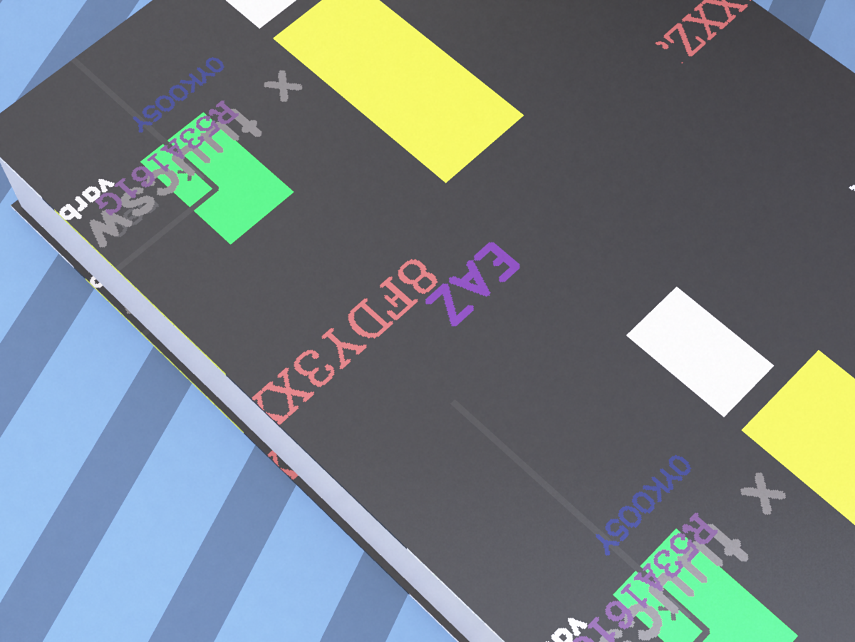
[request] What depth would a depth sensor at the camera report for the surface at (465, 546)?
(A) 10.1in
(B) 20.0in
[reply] A
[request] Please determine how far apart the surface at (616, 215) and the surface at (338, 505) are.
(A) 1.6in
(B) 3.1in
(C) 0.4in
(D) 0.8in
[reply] B
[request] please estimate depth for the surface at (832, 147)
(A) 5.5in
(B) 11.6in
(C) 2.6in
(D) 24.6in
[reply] B
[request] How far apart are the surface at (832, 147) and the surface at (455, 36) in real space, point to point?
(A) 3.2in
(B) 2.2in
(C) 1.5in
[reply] A
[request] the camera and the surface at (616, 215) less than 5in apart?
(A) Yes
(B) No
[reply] B
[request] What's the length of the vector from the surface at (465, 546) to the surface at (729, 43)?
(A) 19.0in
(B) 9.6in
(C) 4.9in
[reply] C
